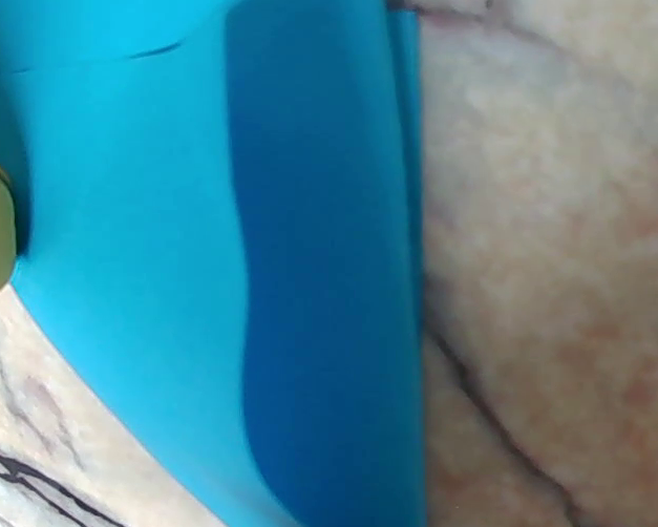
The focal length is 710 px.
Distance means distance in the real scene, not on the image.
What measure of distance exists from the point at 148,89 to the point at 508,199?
0.04m

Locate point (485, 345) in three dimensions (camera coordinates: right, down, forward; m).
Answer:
(0.016, 0.009, 0.073)

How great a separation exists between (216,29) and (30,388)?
0.07 meters

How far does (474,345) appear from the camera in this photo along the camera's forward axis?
0.242ft

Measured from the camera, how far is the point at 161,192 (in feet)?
0.27

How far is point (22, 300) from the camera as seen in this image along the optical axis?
101mm

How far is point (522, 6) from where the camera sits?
6.1 cm

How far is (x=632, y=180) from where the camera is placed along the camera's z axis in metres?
0.06

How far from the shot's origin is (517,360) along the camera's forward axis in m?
0.07

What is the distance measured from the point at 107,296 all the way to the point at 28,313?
0.74 inches

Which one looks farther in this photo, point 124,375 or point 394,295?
point 124,375

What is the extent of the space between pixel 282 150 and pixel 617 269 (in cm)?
3.7

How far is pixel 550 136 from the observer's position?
64mm

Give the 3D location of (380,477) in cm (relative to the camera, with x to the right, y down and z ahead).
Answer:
(0.6, 2.5, 8.2)

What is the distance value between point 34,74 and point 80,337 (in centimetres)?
3.8

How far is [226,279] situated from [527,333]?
0.04m

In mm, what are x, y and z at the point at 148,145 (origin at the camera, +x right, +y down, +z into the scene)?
(-22, -14, 82)

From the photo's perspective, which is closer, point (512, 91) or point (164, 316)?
point (512, 91)

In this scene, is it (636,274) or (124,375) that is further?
(124,375)

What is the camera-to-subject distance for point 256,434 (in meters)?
0.09

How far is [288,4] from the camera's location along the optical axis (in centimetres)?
7.0
